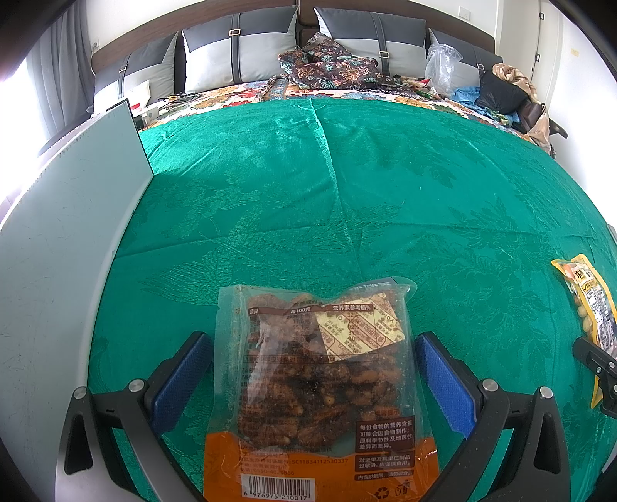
Input: Which is further into the scene, the floral patterned cushion at (328, 70) or the spot at pixel (246, 321)?
Output: That would be the floral patterned cushion at (328, 70).
Input: Measure the straight-line distance from the spot at pixel (187, 441) to the floral patterned cushion at (328, 70). Roughly is fine.
Output: Approximately 0.99 meters.
Input: Is the spot at pixel (174, 398) or is the spot at pixel (467, 162) the farther one from the camera?
Output: the spot at pixel (467, 162)
Input: depth of the spot at pixel (360, 386)
Roughly is fine.
Output: It's about 0.08 meters away.
Input: The spot at pixel (423, 173) nearer to the lens than the spot at pixel (187, 441)?
Output: no
Input: Between the spot at pixel (423, 173) and the spot at pixel (389, 69), what's the distance? Roughly is fine.
Output: That's roughly 1.05 meters.
Input: dist the spot at pixel (360, 386) to the spot at pixel (174, 398)? Roughly is fine.
Output: Approximately 0.07 meters.
Input: camera to the spot at pixel (389, 69) distance pls
Roughly is fine.
Output: I'd say 0.79 meters.
